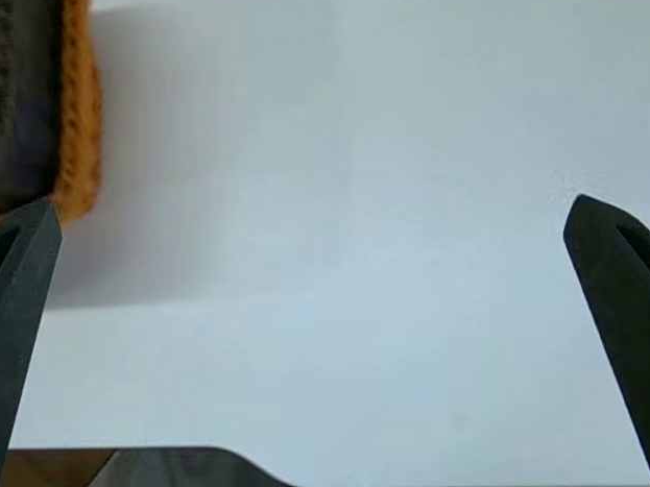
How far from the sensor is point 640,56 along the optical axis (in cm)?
42.5

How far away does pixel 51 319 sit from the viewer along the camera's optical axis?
445mm

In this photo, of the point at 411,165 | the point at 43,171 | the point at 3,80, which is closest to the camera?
the point at 3,80

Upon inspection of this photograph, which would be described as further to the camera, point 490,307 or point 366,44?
point 366,44

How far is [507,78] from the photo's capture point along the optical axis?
1.427 feet

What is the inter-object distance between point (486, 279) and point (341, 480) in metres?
0.144

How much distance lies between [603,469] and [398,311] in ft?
0.446

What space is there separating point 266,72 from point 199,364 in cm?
20.3

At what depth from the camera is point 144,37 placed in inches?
19.20

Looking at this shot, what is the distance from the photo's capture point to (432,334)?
0.404 m

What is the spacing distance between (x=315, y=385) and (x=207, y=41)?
25.4 cm

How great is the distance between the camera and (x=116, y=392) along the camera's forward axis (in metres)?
0.425

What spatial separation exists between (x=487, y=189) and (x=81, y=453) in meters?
0.308

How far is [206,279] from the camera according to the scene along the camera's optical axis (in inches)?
17.10

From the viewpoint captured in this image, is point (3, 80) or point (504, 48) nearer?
point (3, 80)

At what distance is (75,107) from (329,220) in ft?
0.562

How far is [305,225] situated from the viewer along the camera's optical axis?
0.432 m

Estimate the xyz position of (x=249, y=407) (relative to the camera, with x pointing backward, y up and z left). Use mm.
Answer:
(-409, -100, 47)

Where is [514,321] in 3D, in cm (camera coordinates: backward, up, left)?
(-39.8, -4.5, -10.7)

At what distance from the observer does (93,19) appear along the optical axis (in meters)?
0.500

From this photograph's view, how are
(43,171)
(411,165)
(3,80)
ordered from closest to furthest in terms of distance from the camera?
(3,80) < (43,171) < (411,165)

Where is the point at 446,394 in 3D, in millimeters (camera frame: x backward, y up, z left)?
(-394, -87, -68)
